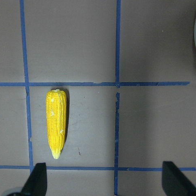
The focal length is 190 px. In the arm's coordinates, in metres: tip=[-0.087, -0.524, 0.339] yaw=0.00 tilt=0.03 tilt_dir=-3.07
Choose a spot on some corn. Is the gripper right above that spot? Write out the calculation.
Corn: pixel (56, 123)
Where the gripper would land: (97, 104)
Offset right in the picture ≈ -0.103 m
Offset up in the picture ≈ -0.038 m
Picture right, in the arm's axes = (cos(yaw), sin(yaw)) = (cos(0.00), sin(0.00)) = (1.000, 0.000)
Picture up, in the arm's axes = (-sin(yaw), cos(yaw)) = (0.000, 1.000)
Move = offset right × picture right + offset up × picture up = -0.103 × (1.000, 0.000) + (-0.038) × (0.000, 1.000) = (-0.103, -0.038) m
Goal = tip + move = (-0.087, -0.524) + (-0.103, -0.038) = (-0.190, -0.562) m
Length of the move = √((-0.103)² + (-0.038)²) = 0.110 m
Lined up (within 0.02 m)? 0.110 ≥ 0.02, so no
